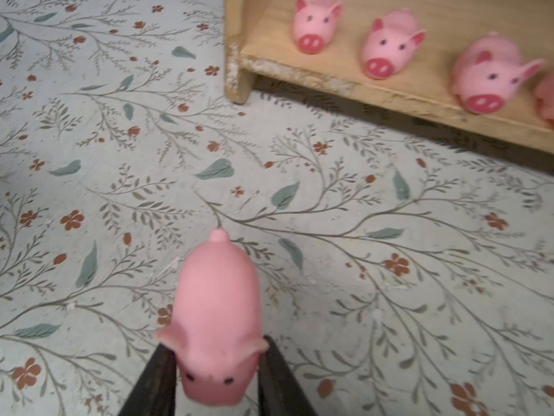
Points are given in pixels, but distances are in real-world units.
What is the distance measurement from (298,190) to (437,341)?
0.413 feet

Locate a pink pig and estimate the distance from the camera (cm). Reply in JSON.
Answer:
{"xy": [216, 294], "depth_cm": 8.4}

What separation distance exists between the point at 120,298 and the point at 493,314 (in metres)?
0.245

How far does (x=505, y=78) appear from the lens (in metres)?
0.185

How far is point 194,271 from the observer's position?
8.8cm

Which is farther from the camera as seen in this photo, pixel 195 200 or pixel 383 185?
pixel 383 185

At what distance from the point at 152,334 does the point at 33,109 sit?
0.240 m

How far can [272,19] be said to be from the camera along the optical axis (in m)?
0.223

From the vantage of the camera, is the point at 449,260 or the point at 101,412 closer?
the point at 101,412

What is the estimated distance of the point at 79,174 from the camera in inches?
8.03

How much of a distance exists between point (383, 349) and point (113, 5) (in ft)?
1.491

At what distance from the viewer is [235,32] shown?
7.44 inches

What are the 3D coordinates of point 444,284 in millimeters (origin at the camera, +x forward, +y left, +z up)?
(219, -110, -48)

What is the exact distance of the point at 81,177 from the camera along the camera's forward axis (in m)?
0.204

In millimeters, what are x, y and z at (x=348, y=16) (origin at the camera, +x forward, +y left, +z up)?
(239, -57, 150)

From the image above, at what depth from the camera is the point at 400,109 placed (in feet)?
0.693

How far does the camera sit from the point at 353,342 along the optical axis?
0.190 metres

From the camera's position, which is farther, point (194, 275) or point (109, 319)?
point (109, 319)
